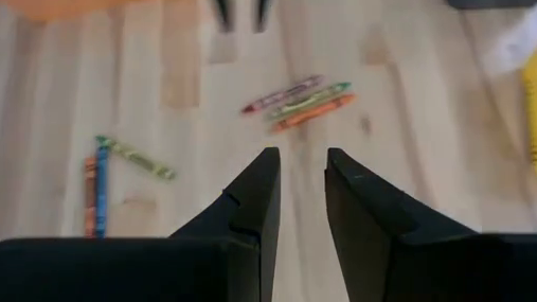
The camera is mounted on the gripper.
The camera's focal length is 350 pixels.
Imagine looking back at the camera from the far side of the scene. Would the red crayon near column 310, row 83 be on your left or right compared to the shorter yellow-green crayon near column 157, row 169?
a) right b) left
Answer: b
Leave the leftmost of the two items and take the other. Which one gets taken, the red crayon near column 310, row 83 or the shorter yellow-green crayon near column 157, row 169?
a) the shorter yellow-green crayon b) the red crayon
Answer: b
